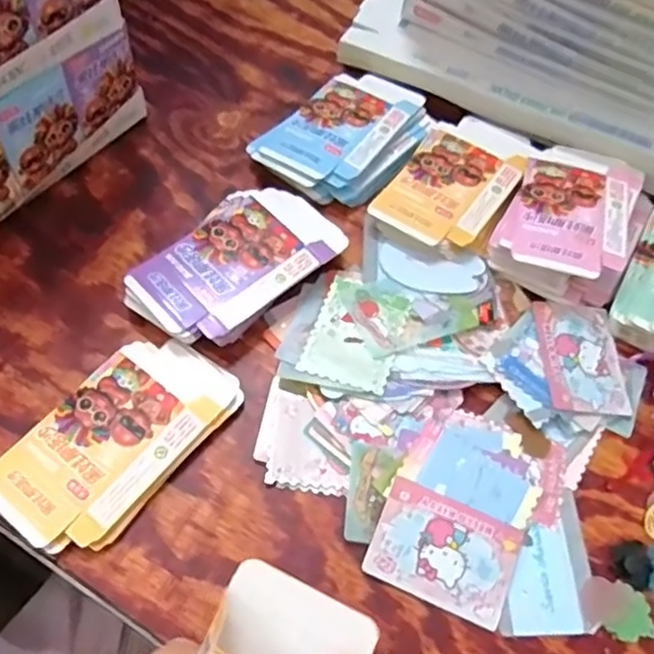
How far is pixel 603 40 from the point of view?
502 mm

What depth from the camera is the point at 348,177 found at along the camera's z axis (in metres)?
0.51

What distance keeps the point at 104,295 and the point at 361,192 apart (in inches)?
8.67

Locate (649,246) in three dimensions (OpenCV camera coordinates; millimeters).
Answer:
(259, -65, 504)

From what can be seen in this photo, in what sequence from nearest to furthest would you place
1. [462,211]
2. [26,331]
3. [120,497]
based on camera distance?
[120,497] → [26,331] → [462,211]

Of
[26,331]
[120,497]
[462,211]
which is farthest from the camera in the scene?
[462,211]

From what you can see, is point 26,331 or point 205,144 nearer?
point 26,331

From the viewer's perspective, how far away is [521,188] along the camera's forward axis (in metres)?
0.51

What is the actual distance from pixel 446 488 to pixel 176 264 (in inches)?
9.62

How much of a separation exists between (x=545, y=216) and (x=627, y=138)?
12.6 cm

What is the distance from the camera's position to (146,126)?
55.9 centimetres

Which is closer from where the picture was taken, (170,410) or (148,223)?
(170,410)

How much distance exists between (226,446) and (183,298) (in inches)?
4.25

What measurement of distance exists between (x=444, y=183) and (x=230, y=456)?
28.1 cm

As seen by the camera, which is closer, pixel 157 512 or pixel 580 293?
pixel 157 512

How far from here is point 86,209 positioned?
510 mm

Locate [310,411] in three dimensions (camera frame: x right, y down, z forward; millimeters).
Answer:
(-11, 58, 430)

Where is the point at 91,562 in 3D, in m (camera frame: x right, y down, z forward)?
(-0.142, 0.142, 0.379)

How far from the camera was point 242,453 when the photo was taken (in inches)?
16.54

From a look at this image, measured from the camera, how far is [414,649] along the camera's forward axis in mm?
370

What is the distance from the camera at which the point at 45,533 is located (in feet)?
1.23

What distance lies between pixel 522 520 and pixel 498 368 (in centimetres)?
10.5

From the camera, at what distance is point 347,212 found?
526 mm
